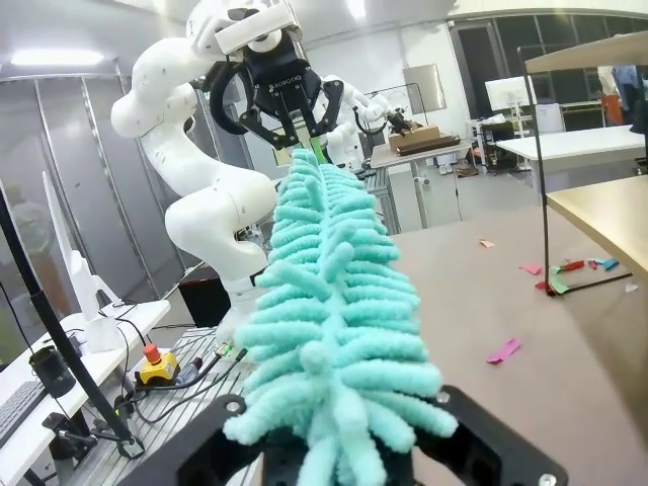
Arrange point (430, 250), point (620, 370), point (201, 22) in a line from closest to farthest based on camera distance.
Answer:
point (620, 370) < point (201, 22) < point (430, 250)

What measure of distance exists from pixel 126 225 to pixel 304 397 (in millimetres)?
4210

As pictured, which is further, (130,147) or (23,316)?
(130,147)

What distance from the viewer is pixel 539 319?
44.6cm

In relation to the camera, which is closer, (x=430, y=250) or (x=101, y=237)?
(x=430, y=250)

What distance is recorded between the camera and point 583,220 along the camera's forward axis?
32.9 centimetres

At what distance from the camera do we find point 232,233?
72.4 cm

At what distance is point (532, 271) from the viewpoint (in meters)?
0.557

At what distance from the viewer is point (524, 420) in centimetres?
30.8

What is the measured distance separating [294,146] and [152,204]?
4.291 metres

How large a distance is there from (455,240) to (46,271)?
322.5cm

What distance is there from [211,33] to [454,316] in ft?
1.673

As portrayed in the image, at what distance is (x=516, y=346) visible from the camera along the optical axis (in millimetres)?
412

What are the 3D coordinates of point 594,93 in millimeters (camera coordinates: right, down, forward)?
(4788, -2802, 4713)

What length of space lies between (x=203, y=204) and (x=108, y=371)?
1.499ft

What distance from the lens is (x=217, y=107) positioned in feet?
1.442

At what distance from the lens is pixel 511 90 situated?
4277 millimetres

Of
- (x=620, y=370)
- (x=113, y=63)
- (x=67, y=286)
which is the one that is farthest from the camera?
(x=113, y=63)

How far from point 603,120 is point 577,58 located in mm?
6279

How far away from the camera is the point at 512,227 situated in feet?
2.458

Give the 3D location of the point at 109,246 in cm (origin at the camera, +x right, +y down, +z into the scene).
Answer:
(-226.0, -5.9, 339.3)

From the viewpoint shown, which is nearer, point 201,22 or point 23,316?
point 201,22

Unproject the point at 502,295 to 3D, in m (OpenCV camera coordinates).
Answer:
(0.284, 0.068, 0.529)
